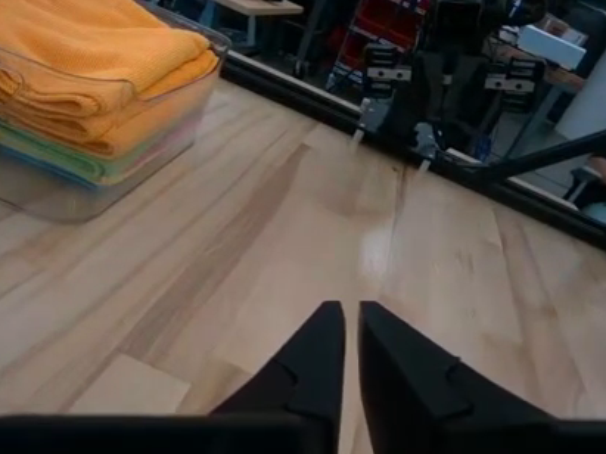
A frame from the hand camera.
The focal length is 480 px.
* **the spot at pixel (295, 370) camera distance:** 2.8 in
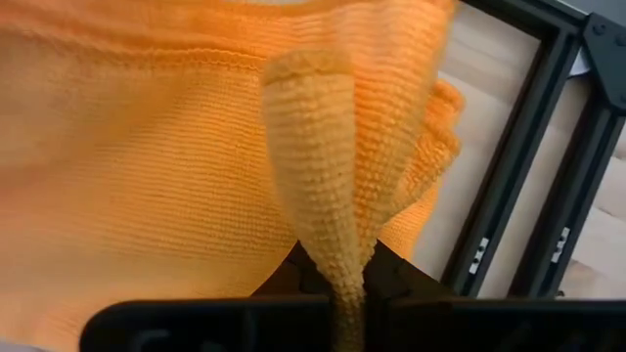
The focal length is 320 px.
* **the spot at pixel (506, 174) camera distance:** 9.5 in
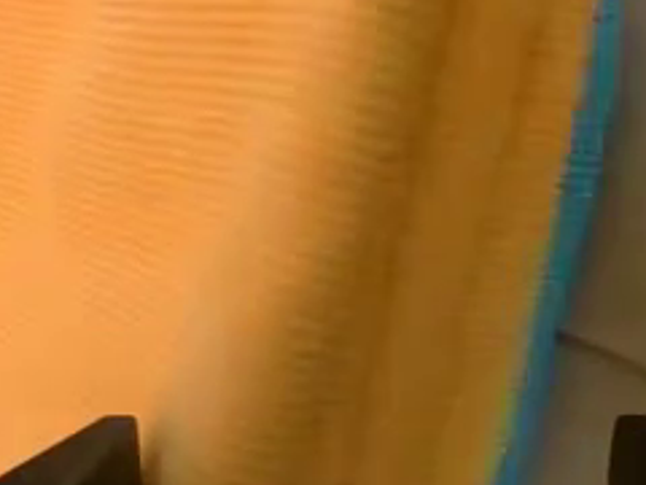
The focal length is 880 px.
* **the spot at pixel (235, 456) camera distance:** 4.1 in
